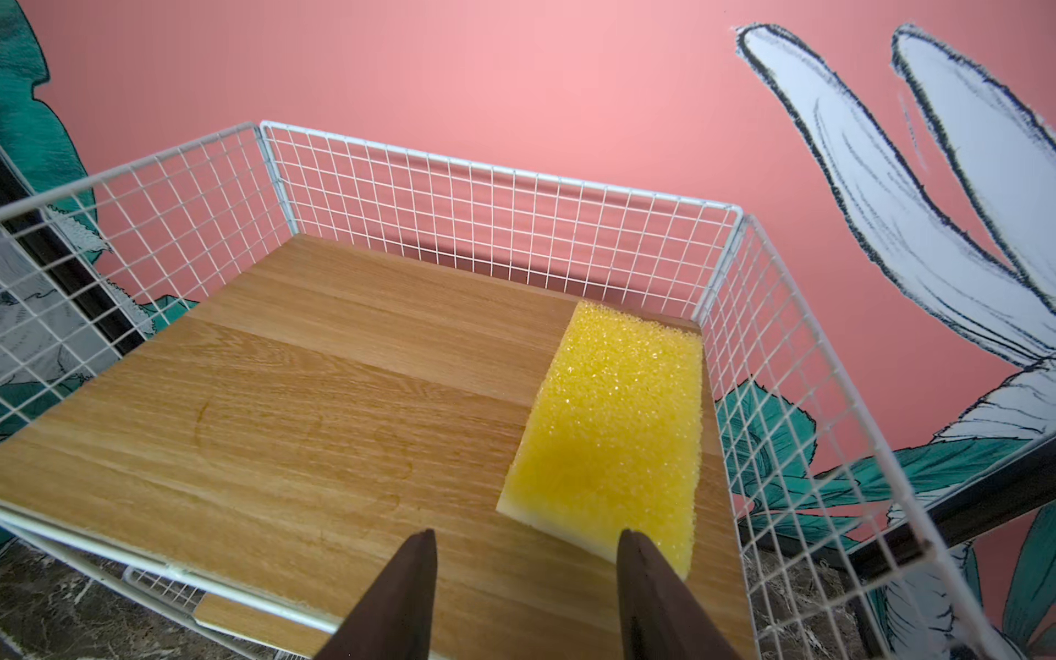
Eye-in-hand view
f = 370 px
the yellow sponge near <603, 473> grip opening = 6.7 cm.
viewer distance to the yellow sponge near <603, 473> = 13.5 cm.
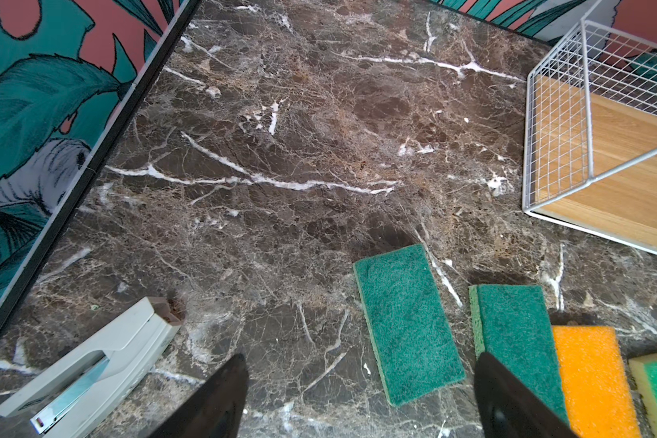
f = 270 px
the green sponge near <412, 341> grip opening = 7.1 cm.
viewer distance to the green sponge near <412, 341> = 23.6 cm.
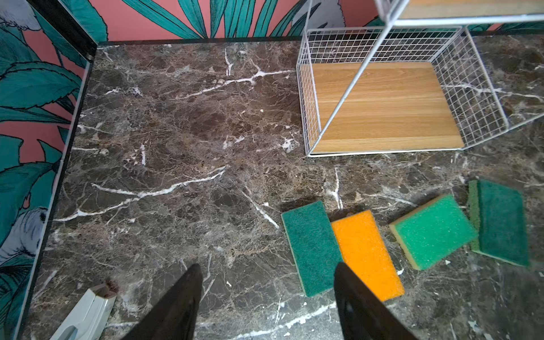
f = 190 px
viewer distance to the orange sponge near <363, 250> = 29.2 cm.
